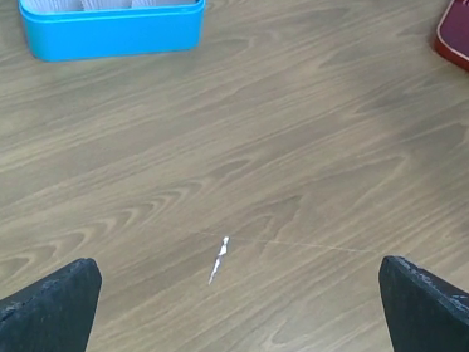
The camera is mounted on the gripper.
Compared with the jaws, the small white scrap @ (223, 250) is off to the left.
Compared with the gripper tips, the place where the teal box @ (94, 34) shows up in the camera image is higher.
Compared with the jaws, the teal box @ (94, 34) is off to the left.
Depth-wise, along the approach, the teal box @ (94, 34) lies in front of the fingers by 0.371 meters.
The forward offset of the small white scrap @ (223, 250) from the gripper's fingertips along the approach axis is 0.177 meters.
